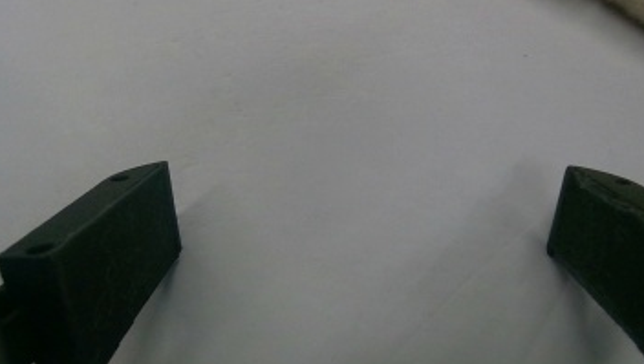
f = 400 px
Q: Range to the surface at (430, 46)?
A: ~5.0 in
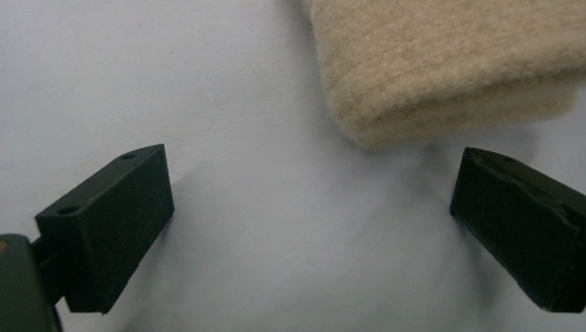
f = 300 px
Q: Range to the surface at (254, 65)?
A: ~4.9 in
